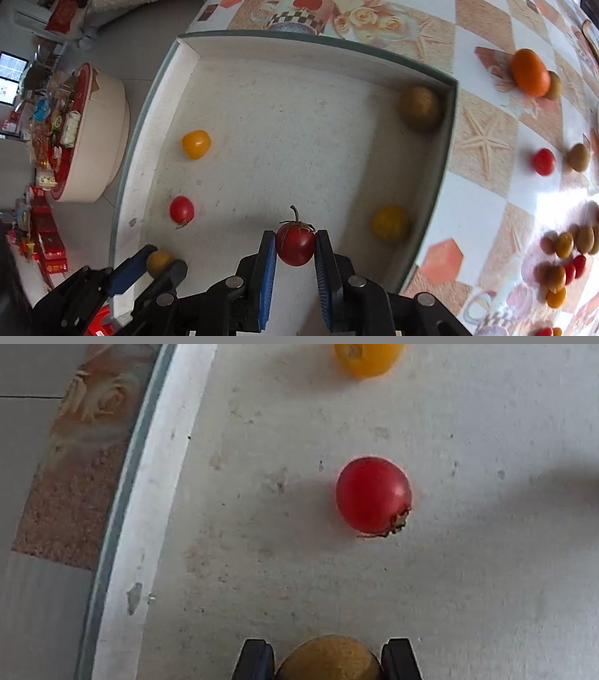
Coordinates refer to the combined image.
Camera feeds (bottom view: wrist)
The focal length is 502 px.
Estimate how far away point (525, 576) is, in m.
0.136
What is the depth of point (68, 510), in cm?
14.7
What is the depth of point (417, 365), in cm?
15.4
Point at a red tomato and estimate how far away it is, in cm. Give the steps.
Position in the image: (371, 494)
Endpoints: (373, 457), (373, 536)
Span in the image = 536 − 457 = 79 px
Actual span ≈ 2.1 cm
Distance = focal length × actual span ÷ span in the image = 502 × 2.1 ÷ 79 = 13.3 cm
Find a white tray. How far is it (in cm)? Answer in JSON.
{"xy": [194, 361], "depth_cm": 14.0}
